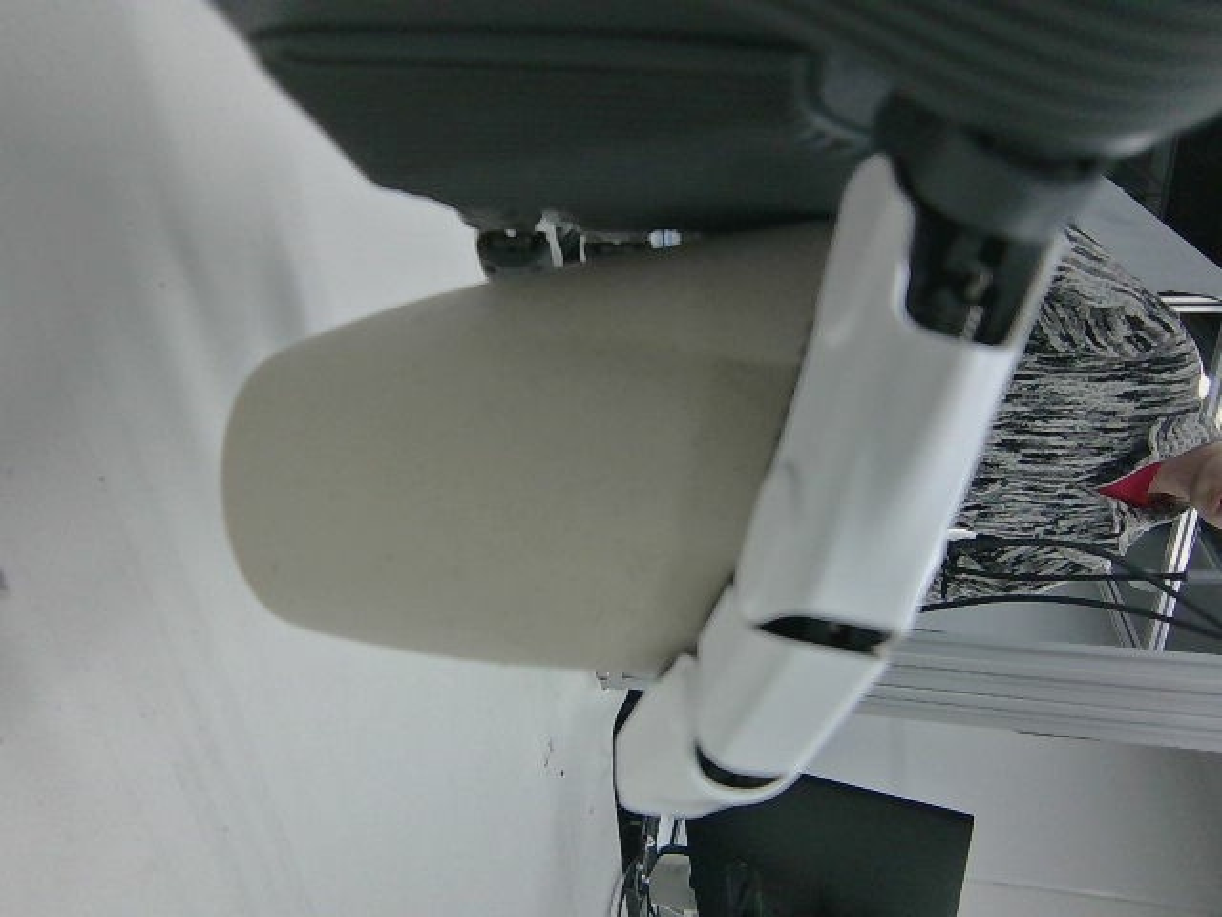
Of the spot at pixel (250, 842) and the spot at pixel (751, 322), the spot at pixel (751, 322) is higher.
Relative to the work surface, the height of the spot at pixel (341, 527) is 121 millimeters.
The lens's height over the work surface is 193 millimeters.
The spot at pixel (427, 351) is 131 millimeters above the work surface.
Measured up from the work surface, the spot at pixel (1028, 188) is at 205 millimeters.
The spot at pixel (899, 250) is 196 millimeters above the work surface.
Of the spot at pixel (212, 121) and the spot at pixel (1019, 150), the spot at pixel (1019, 150) is higher.
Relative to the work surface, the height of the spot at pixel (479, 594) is 143 millimeters.
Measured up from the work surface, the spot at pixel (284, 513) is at 110 millimeters.
